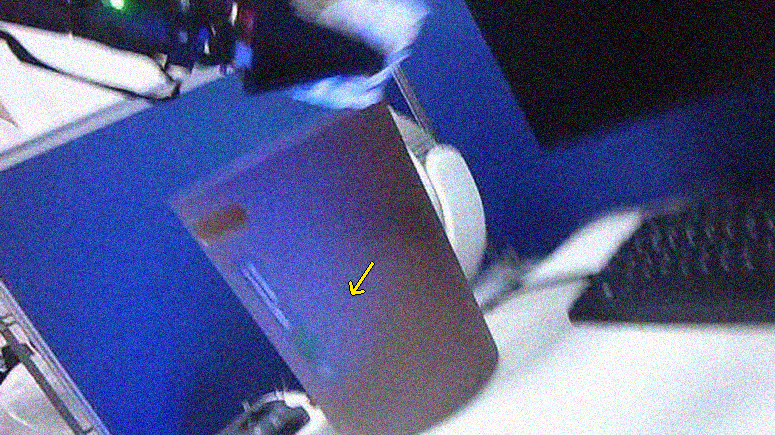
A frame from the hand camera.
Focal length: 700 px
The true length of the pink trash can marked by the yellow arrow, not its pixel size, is 25 cm.
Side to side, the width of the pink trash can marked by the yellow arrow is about 17 cm.
